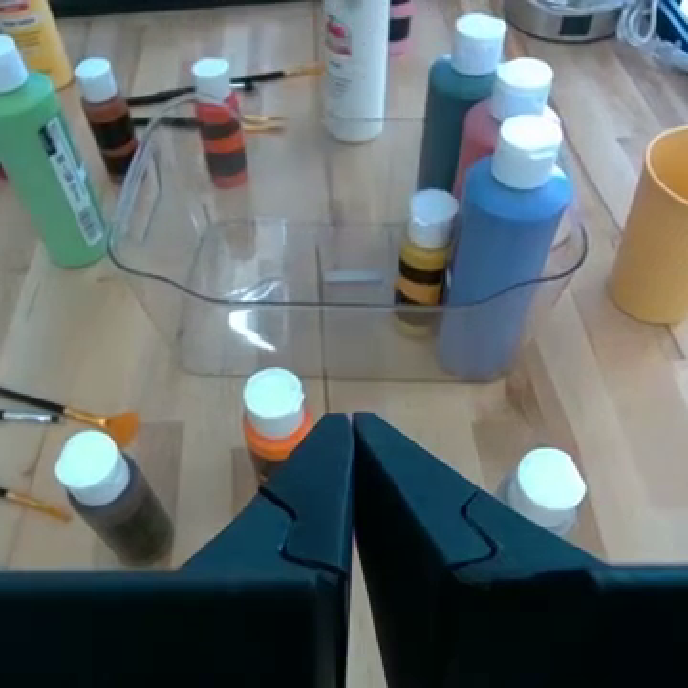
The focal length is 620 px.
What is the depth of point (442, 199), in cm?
34.4
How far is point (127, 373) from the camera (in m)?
0.412
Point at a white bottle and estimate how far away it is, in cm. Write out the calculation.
Position in the image: (354, 31)
Edge pixels: (325, 71), (385, 71)
Apparent size = 385 - 325 = 60 px
Actual size ≈ 4.8 cm
Depth = focal length * actual size / apparent size = 620 * 4.8 / 60 = 49.6 cm
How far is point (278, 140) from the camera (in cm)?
55.2
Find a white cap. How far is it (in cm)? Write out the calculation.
Position in the image: (90, 467)
Edge pixels: (66, 441), (119, 494)
Apparent size = sqrt((119 - 66)^2 + (494 - 441)^2) = 75 px
Actual size ≈ 3.2 cm
Depth = focal length * actual size / apparent size = 620 * 3.2 / 75 = 26.5 cm
